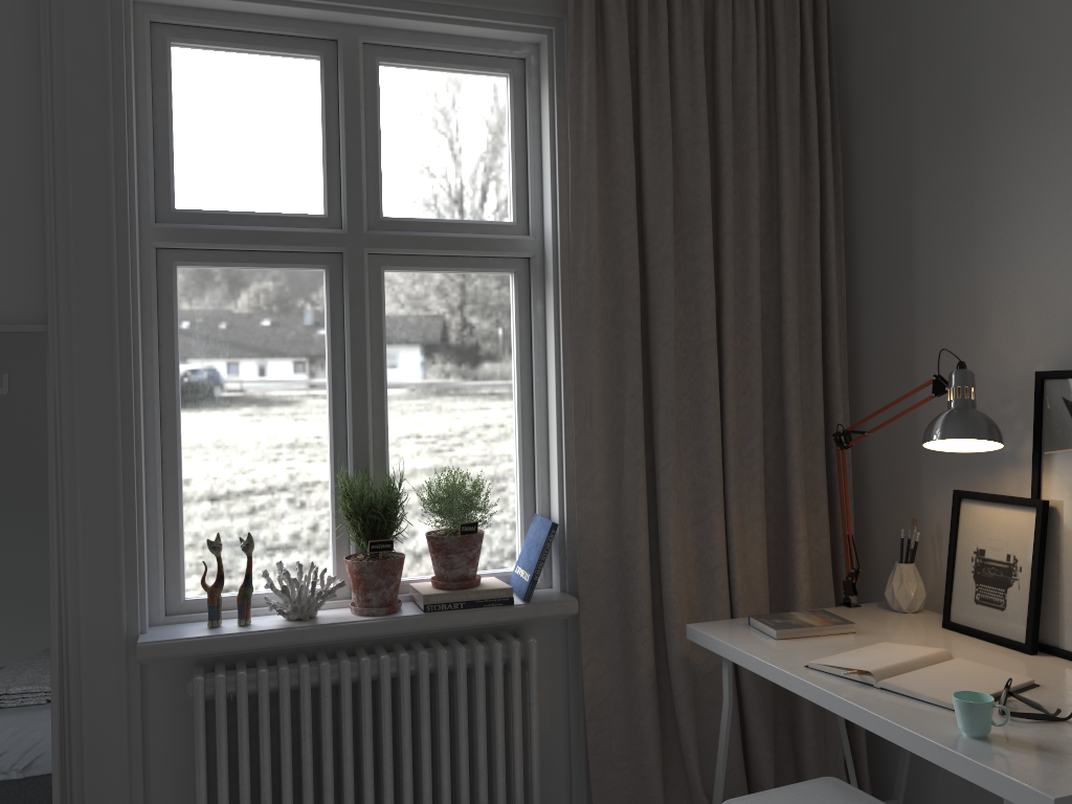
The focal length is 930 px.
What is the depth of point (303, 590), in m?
2.227
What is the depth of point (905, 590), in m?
2.378
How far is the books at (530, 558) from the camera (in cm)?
250.8
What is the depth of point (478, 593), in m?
2.428
